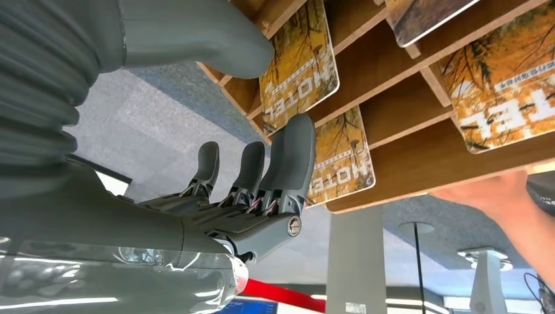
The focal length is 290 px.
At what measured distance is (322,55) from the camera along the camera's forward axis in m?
0.14

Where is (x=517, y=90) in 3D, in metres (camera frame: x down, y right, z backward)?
(-0.024, 0.089, -0.108)

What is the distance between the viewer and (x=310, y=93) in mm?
139

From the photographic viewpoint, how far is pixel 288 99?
152 mm

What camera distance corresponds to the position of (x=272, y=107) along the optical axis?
163mm

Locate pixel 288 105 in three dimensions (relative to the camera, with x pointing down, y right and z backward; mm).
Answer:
(-26, 6, -152)

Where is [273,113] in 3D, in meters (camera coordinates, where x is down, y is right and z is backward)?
(-0.024, -0.002, -0.162)

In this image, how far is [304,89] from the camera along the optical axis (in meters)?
0.14

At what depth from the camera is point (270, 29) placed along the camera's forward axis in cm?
14.2

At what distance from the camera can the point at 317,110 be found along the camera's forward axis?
16.5cm

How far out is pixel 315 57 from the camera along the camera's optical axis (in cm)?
13.9

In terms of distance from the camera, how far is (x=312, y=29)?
5.65 inches
